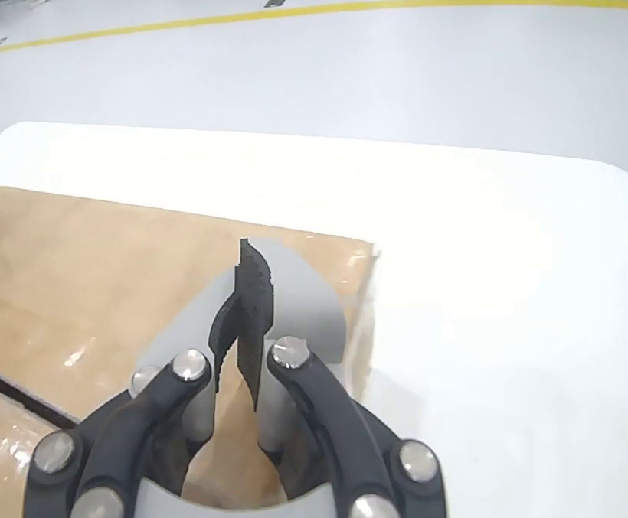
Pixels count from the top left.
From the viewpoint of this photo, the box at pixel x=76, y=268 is 0.183 meters away.
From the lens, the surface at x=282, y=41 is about 1.796 meters away.
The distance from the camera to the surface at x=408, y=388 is 0.288 meters.
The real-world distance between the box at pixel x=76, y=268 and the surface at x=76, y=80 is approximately 2.448 meters.
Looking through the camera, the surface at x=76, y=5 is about 2.758 meters away.
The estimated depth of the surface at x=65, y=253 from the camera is 0.191 meters.
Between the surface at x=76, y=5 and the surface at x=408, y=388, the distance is 3.940 meters.
